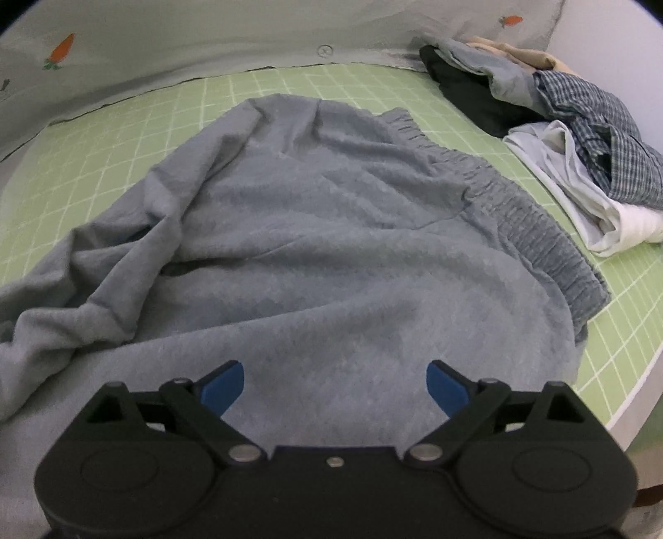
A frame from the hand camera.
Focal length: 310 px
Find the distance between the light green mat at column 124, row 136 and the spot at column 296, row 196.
Around 22.5 cm
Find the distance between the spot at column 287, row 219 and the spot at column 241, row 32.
Around 37.0 cm
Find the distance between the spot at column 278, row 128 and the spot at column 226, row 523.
Around 30.9 cm
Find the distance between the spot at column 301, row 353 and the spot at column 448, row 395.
Around 8.0 cm
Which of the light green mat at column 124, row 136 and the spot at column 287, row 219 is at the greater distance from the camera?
The light green mat at column 124, row 136
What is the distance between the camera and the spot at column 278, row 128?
Around 27.5 cm
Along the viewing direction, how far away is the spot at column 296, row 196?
Around 22.6 cm
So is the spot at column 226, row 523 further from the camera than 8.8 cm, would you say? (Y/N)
N
